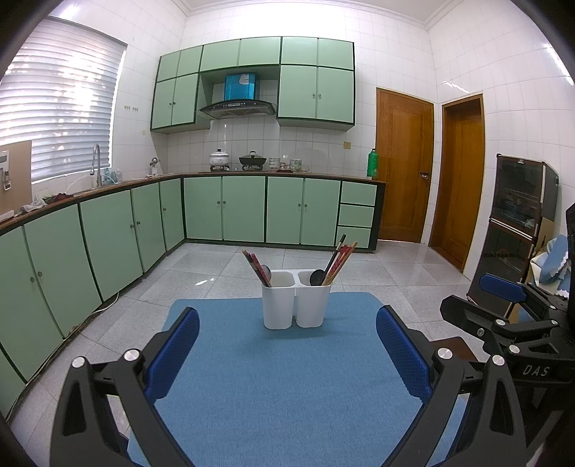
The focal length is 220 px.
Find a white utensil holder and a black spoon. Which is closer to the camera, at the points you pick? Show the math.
White utensil holder: pixel (290, 297), depth ≈ 45.9 cm
Black spoon: pixel (316, 279), depth ≈ 50.6 cm
Comparison: 45.9 < 50.6
Answer: white utensil holder
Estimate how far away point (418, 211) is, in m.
2.65
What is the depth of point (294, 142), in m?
2.46
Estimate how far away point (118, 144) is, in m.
1.58
